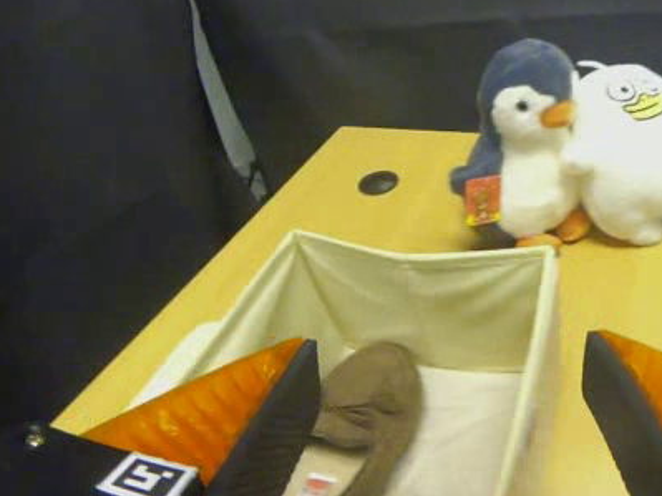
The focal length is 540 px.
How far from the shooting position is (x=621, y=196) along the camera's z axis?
45.7 centimetres

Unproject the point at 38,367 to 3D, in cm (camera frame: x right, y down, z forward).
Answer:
(-50.8, 26.0, 82.5)

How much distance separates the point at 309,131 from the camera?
3.443 feet

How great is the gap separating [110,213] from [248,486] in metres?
0.89

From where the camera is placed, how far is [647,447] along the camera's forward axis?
3.66 inches

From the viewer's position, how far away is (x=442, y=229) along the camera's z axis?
24.44 inches

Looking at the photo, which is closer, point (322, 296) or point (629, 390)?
point (629, 390)

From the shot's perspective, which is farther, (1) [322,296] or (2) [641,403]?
(1) [322,296]

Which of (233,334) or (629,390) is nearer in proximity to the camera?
(629,390)

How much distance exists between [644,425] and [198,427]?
0.312 ft

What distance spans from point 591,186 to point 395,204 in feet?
0.89

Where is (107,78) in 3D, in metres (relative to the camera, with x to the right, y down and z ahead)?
(-0.392, -0.298, 0.829)

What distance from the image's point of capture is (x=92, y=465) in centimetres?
9.0

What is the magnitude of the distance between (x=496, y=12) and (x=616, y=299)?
0.53 metres

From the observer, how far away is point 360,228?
682mm

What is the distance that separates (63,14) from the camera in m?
0.72

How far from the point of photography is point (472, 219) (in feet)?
1.70
